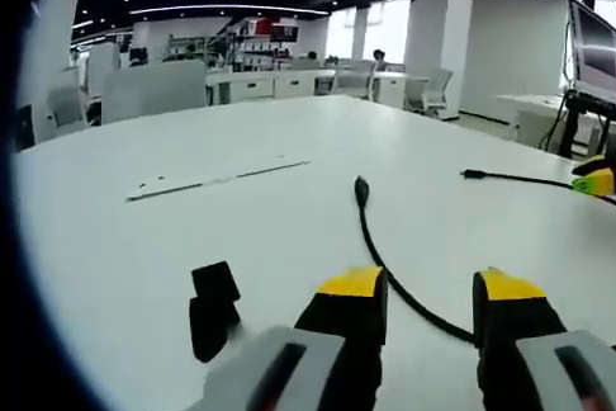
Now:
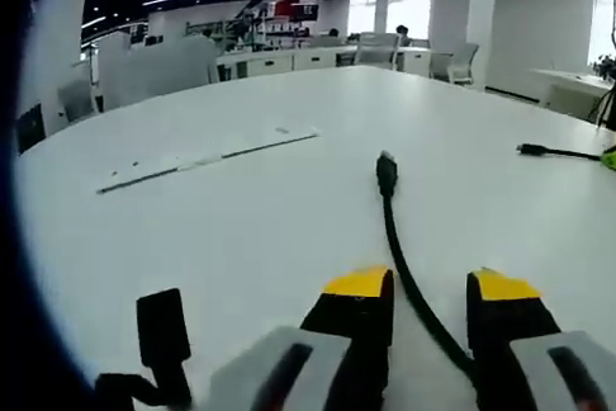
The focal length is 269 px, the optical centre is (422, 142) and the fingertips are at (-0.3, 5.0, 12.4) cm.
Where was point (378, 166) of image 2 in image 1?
[355, 187]
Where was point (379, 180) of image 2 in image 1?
[357, 197]
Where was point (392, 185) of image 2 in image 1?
[364, 200]
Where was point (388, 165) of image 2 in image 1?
[362, 186]
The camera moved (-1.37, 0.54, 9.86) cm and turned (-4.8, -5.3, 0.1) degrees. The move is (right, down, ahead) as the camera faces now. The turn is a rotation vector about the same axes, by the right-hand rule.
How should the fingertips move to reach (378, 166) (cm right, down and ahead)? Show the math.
Match in image 1: (355, 187)
Lens distortion: small
Corrected for the turn = (355, 187) rotated by (4.8, 5.3, -0.1) degrees = (382, 164)
Disparity in x = 382 - 378 = 4 px, too small to triangulate
Depth by eye: about 21.3 cm
Right of the camera = (x - centre x) * depth / focal length = (378 - 422) * 21.3 / 269 = -3.5 cm
Down from the camera = (y - centre y) * depth / focal length = (166 - 142) * 21.3 / 269 = 1.9 cm
From the fingertips = (right, down, depth) - fingertips = (-3.5, 1.9, 21.3) - (-0.3, 5.0, 12.4) = (-3.2, -3.1, 8.9) cm
If I closed now, would that point be between the fingertips? no
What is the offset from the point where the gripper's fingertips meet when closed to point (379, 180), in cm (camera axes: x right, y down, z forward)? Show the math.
Match in image 1: (357, 197)
Lens distortion: small
Corrected for the turn = (357, 197) rotated by (4.8, 5.3, -0.1) degrees = (384, 173)
Disparity in y = 173 - 180 = -7 px, too small to triangulate
Depth by eye: about 20.1 cm
Right of the camera = (x - centre x) * depth / focal length = (379 - 422) * 20.1 / 269 = -3.2 cm
Down from the camera = (y - centre y) * depth / focal length = (180 - 142) * 20.1 / 269 = 2.8 cm
From the fingertips = (right, down, depth) - fingertips = (-3.2, 2.8, 20.1) - (-0.3, 5.0, 12.4) = (-2.9, -2.2, 7.7) cm
If I closed now, would that point be between the fingertips? no
